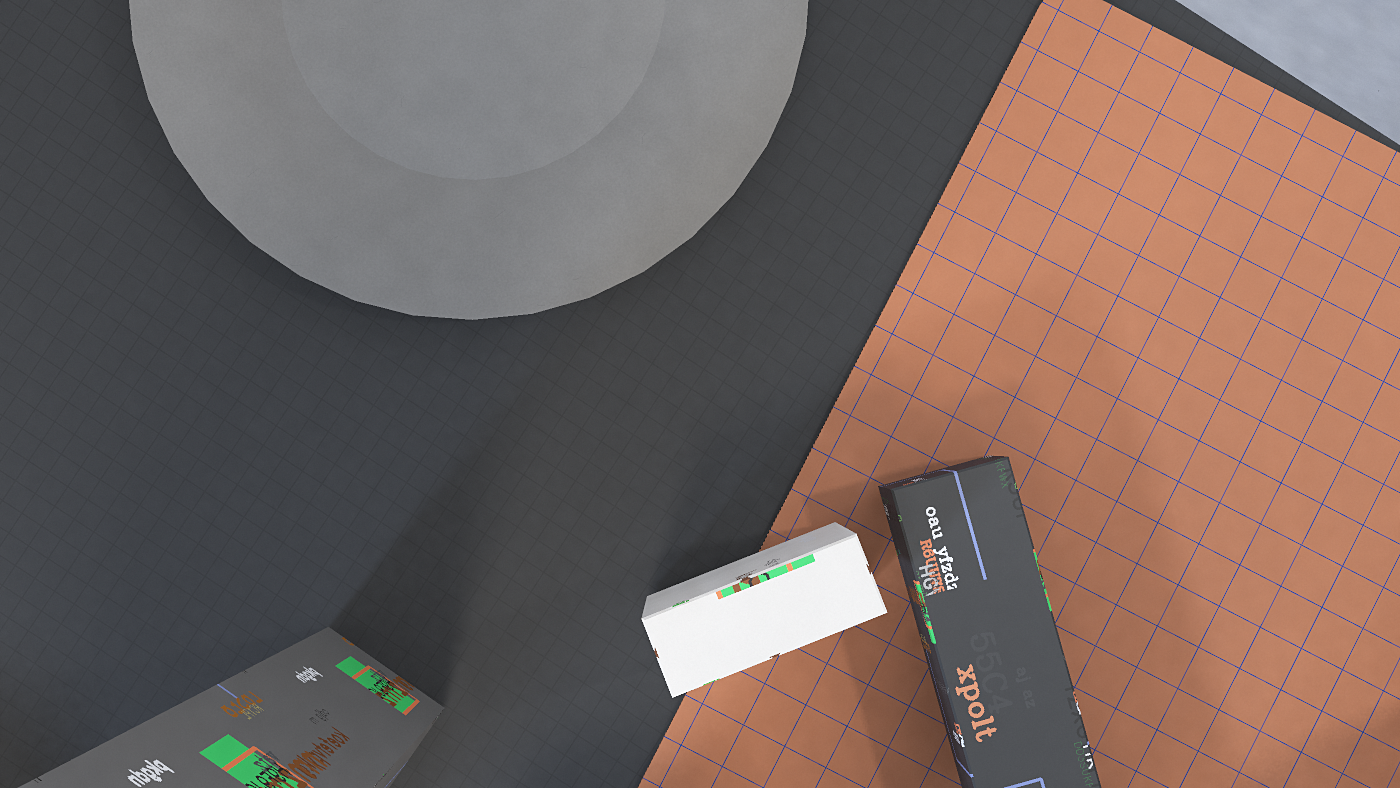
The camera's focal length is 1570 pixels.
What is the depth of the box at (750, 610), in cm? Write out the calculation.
Real span ≈ 7.3 cm
Opposite edges: (654, 649), (868, 564)
Apparent span = sqrt((868 - 654)^2 + (649 - 564)^2) = 230 px
Distance = focal length * real span / apparent span = 1570 * 7.3 / 230 = 49.8 cm
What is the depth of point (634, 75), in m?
0.575
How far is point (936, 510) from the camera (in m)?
0.535
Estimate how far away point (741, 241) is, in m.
0.577
